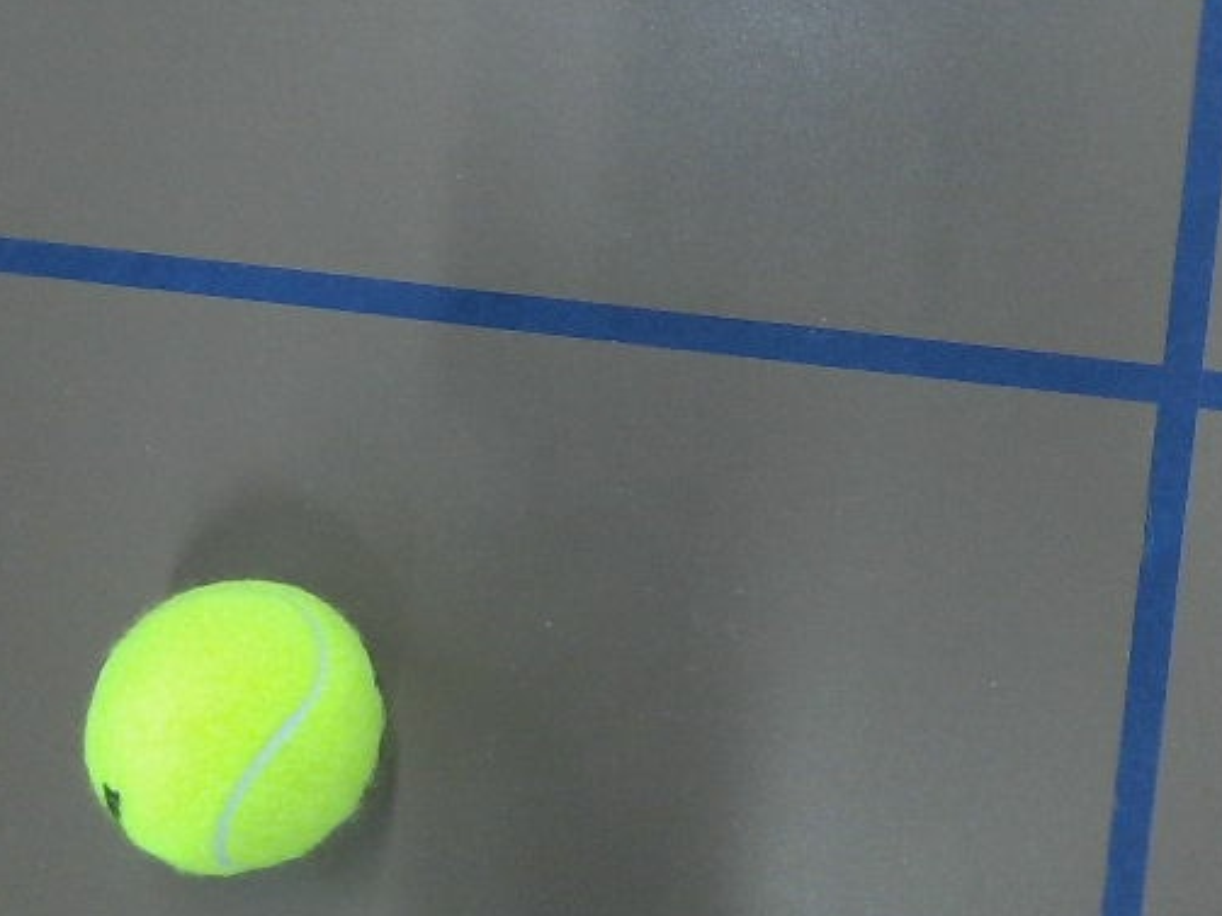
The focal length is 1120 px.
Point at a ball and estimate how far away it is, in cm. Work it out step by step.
Pixel: (234, 715)
Edge pixels: (195, 588), (269, 862)
Span in pixels = √((269 - 195)² + (862 - 588)²) = 284 px
Actual span ≈ 6.6 cm
Depth = focal length · actual span / span in pixels = 1120 · 6.6 / 284 = 26.0 cm
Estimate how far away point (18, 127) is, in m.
0.323
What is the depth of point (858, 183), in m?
0.304
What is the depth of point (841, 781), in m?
0.300
